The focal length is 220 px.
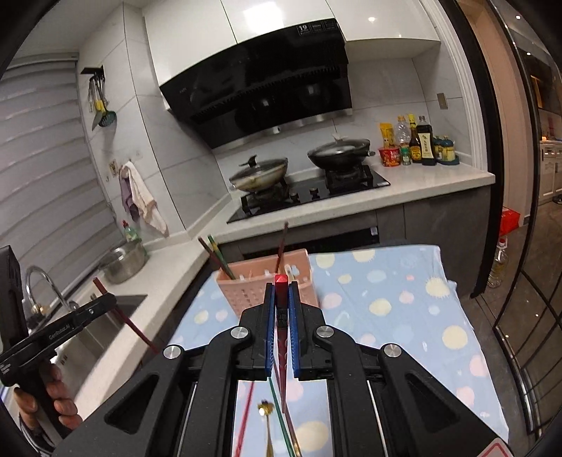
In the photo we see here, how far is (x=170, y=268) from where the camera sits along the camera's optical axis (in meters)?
0.753

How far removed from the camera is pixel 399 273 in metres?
0.472

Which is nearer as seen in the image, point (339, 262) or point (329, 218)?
point (339, 262)

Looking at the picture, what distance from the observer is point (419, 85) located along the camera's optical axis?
925 millimetres

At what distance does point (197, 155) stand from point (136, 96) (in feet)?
1.738

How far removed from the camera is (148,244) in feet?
3.294

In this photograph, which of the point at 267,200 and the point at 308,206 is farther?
the point at 267,200

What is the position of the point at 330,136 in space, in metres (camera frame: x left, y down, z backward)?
(-0.292, -0.600, -1.199)

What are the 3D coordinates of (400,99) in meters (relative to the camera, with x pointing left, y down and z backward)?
(-0.733, -0.846, -1.005)

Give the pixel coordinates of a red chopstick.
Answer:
(282, 281)

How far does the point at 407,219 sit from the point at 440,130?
29.08 inches

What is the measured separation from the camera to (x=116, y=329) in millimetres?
678

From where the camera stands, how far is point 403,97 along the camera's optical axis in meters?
0.994

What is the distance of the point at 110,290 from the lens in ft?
2.435

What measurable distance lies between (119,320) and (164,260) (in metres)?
0.357

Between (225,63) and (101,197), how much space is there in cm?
95.0

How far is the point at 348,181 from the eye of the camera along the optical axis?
97.4 centimetres

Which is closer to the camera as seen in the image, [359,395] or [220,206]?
[359,395]

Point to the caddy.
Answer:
(263,284)
